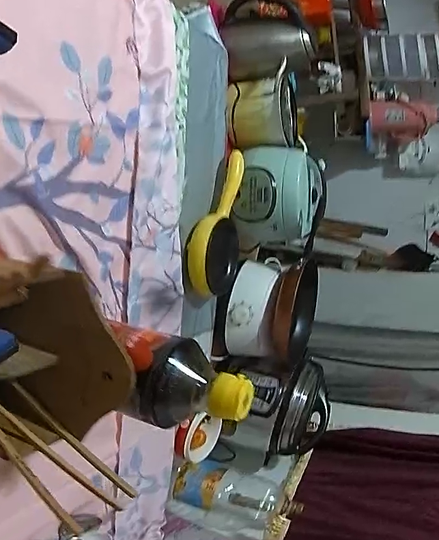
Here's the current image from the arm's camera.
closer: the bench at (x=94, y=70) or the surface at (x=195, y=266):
bench at (x=94, y=70)
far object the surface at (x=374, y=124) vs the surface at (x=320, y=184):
surface at (x=374, y=124)
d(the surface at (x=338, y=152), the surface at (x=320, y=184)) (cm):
157.3
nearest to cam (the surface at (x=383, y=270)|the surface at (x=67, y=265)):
surface at (x=67, y=265)
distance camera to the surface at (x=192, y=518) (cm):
80.1
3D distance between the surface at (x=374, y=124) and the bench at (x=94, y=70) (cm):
176.8
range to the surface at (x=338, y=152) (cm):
234.1
